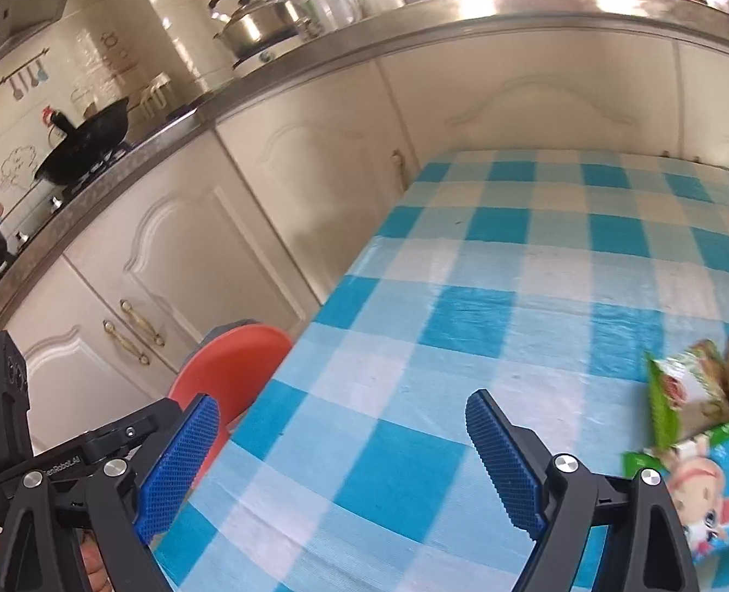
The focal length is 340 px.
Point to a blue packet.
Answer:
(725, 477)

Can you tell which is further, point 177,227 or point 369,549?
point 177,227

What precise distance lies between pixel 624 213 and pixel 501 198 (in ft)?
0.42

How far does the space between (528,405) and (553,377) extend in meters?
0.02

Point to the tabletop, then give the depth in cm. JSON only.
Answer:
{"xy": [451, 299], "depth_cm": 23.6}

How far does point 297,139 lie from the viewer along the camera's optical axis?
553 millimetres

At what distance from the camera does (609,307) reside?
17.9cm

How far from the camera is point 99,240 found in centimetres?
46.0

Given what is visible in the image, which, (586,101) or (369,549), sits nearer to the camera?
(369,549)

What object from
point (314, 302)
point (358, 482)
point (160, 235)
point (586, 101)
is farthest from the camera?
point (314, 302)

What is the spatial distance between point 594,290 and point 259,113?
0.60m

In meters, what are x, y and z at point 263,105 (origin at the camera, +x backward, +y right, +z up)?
(-0.520, -0.177, 0.347)

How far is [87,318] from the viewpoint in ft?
1.50

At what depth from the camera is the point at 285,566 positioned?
132 millimetres

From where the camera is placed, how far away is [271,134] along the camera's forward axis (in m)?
0.57

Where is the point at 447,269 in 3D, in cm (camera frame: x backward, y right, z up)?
(-26.1, 6.6, 2.1)

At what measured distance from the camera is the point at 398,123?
0.45m

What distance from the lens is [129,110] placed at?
0.76m

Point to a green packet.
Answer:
(681, 386)

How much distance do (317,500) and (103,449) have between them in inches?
4.65
